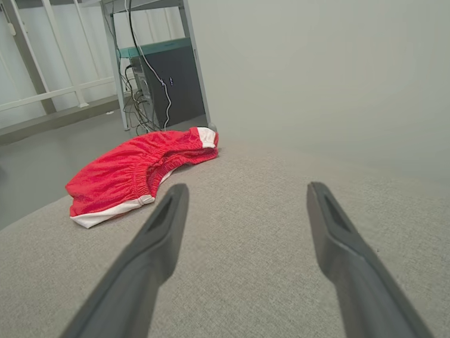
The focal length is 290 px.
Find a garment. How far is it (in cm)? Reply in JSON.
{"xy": [112, 187], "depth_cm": 39.1}
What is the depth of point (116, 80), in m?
1.903
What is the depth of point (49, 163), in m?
1.724
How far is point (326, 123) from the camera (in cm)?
76.0
